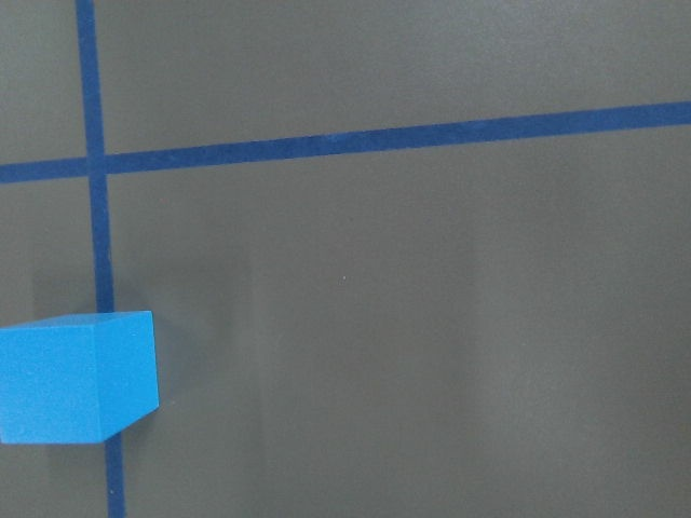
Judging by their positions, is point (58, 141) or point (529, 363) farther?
point (58, 141)

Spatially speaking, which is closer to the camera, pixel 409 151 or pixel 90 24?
pixel 409 151

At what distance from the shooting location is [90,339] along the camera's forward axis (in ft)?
0.684

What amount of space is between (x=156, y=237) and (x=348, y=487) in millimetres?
159

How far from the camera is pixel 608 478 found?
230 millimetres

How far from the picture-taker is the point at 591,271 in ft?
0.749

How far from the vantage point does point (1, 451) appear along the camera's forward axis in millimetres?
274

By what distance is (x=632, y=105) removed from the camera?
224mm

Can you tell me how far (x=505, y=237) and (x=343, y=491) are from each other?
148 millimetres

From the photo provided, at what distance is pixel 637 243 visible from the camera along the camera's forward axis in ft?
0.738

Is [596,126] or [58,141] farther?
[58,141]

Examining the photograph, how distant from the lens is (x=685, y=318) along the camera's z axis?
0.731ft

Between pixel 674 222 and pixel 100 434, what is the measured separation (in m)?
0.266

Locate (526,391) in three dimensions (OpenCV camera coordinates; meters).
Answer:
(0.085, 0.063, 0.234)

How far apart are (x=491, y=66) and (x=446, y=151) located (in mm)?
44

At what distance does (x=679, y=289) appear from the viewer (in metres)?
0.223

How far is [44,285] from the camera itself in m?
0.267

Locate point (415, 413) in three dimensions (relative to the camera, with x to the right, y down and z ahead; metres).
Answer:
(0.034, 0.076, 0.241)

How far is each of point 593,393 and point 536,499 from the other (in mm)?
57

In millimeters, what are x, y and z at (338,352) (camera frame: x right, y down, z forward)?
(-4, 47, 246)

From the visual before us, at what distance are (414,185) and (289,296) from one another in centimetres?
8.2
